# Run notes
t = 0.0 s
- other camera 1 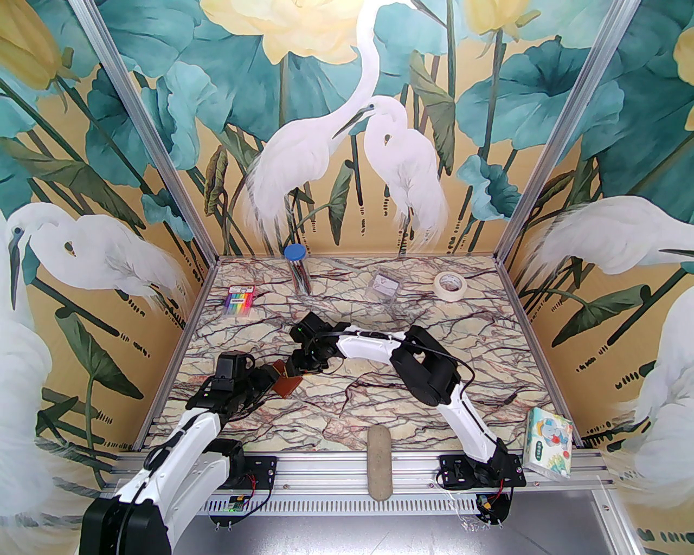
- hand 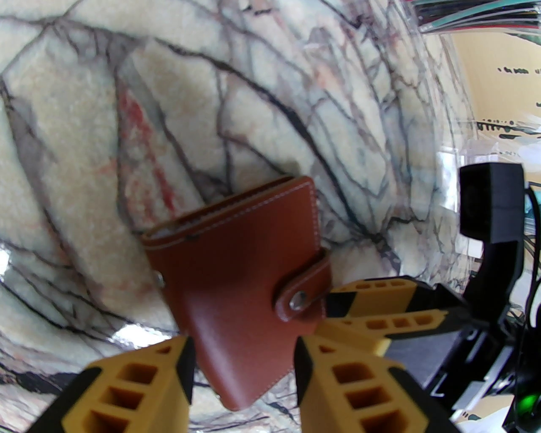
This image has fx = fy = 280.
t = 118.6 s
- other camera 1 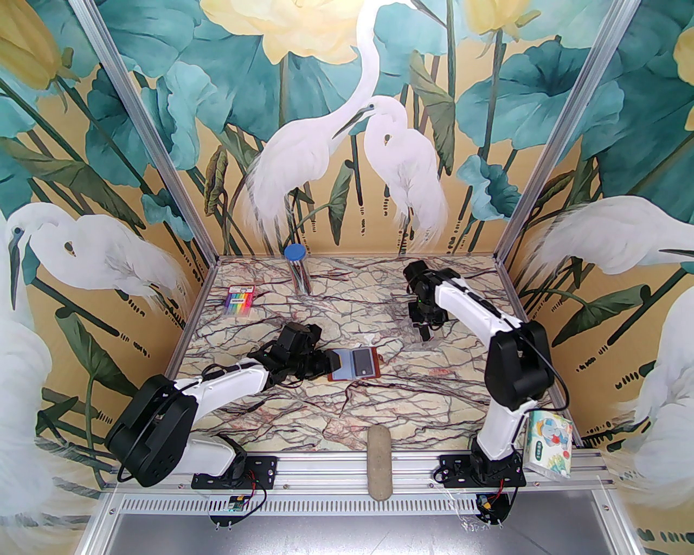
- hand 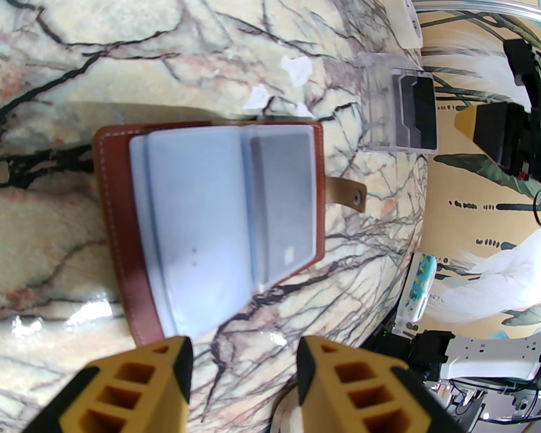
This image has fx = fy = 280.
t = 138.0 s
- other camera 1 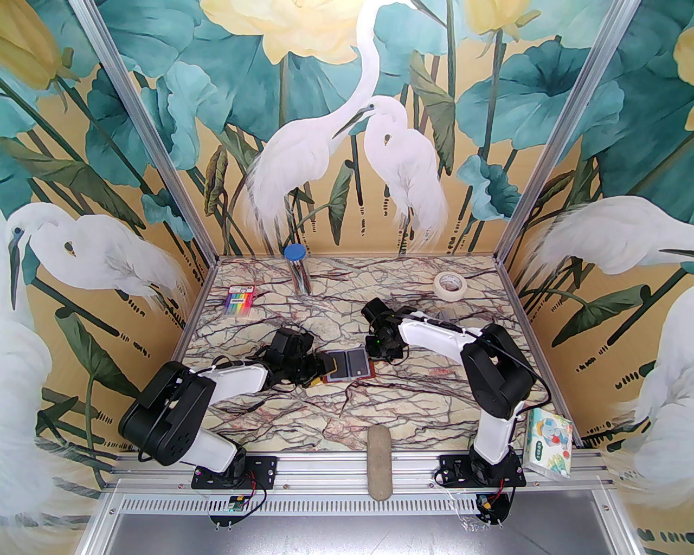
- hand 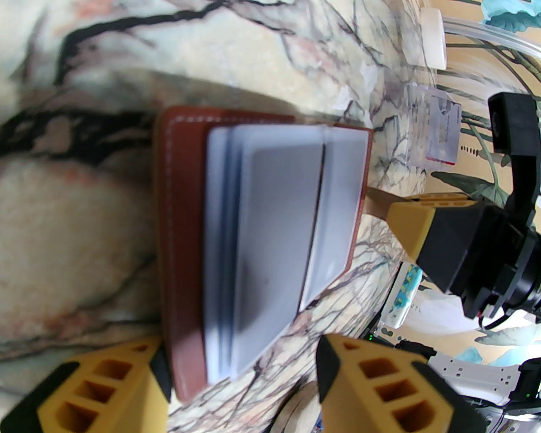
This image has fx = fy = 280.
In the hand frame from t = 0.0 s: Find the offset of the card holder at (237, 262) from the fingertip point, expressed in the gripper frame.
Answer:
0.1 inches to the right, 0.7 inches up, 0.9 inches forward
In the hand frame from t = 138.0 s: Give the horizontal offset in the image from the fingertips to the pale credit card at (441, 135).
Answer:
11.1 inches to the right
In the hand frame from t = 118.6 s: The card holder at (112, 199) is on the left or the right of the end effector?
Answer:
left
